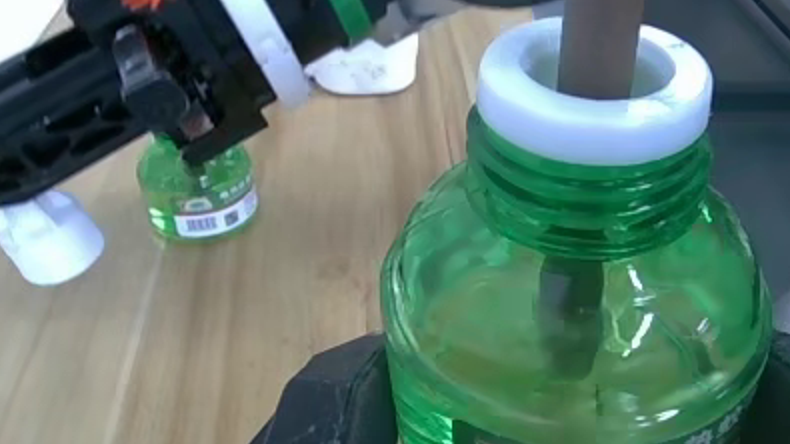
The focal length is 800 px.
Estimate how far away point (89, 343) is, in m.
0.265
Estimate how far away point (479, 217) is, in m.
0.079
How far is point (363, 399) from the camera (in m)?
0.080
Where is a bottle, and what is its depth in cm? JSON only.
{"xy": [575, 351], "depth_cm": 7.6}
